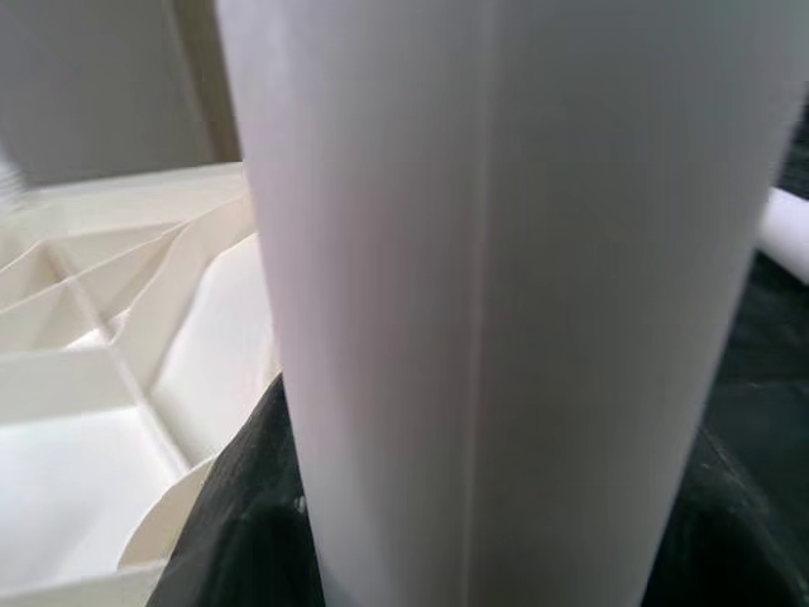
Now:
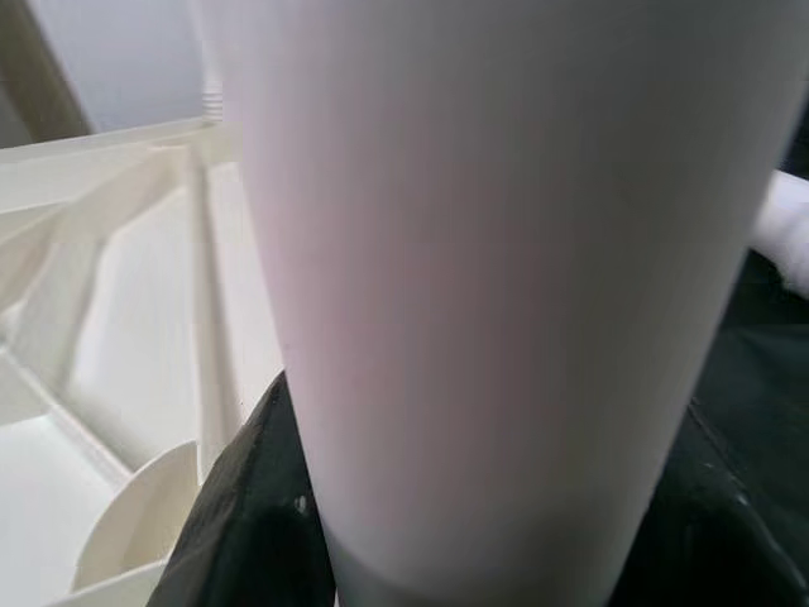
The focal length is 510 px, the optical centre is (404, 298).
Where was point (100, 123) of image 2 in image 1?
hidden
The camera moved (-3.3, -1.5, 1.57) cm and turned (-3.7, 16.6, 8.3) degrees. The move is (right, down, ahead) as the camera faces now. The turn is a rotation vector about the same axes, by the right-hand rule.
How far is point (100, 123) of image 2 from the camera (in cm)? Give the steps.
Match in image 1: hidden, so can't triangulate
Depth by eye ≈ 53.0 cm
